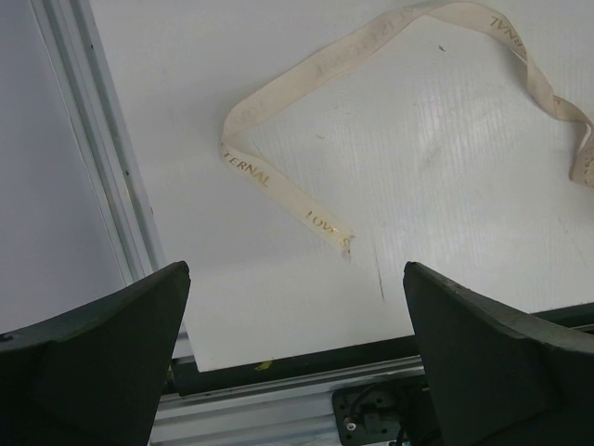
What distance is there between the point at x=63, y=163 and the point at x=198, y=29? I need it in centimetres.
About 19.3 cm

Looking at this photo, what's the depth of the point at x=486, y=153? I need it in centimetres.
About 35.1 cm

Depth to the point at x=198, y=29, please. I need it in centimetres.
About 31.9 cm

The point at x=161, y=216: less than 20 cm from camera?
No

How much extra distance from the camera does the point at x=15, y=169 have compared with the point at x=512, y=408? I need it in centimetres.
About 29.4 cm

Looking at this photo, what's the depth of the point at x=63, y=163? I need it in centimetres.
About 37.5 cm

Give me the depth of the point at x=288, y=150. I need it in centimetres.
About 34.4 cm

